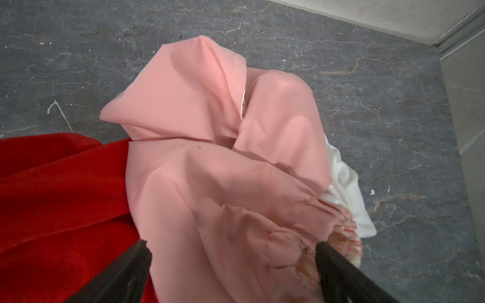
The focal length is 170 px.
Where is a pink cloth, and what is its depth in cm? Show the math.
Position in the image: (228, 177)
Opposite edges: (130, 208), (325, 147)
Size in pixels = √((325 - 130)² + (208 - 147)²) = 204 px
Real size ≈ 18.0 cm
Distance from the camera = focal length × real size / size in pixels = 170 × 18.0 / 204 = 15.0 cm
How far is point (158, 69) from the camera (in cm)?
17.2
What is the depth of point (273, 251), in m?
0.107
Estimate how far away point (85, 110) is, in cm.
29.3
